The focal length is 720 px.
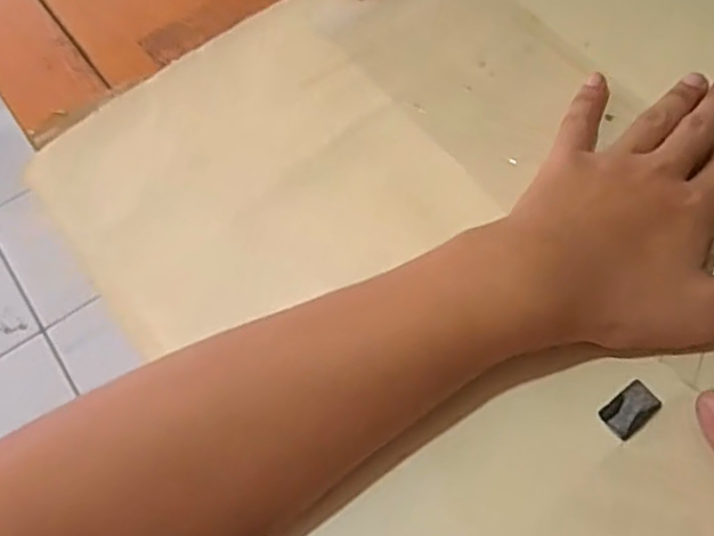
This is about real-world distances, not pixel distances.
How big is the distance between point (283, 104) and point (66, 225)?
0.13 meters

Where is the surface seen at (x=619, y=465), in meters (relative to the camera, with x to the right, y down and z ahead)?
(0.100, 0.074, 0.274)

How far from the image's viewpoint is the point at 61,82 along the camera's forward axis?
422 mm

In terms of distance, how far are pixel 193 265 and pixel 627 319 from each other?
19.7cm

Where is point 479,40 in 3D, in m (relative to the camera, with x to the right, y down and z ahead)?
(0.070, -0.130, 0.397)

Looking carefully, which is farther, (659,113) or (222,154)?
(222,154)

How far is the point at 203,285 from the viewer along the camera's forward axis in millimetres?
344

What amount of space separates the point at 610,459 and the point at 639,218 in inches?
3.76

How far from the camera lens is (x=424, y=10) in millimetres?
414

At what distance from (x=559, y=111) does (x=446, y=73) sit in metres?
0.07

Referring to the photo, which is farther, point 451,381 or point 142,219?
point 142,219

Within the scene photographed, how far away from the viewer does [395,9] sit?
0.42m

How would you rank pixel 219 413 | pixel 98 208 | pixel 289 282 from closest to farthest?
pixel 219 413 → pixel 289 282 → pixel 98 208

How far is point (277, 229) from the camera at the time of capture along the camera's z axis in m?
0.35

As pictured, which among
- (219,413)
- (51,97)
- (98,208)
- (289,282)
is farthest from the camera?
(51,97)

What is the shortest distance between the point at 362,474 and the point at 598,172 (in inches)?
6.27

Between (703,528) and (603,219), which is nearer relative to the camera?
(703,528)

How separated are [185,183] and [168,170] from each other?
0.01 metres

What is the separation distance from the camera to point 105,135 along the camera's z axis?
39.0 centimetres

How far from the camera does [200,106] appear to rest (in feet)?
1.28

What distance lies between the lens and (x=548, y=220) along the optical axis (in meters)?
0.28

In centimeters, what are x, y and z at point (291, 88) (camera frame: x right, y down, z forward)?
(-3.5, -9.9, 39.0)

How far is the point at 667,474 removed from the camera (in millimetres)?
268
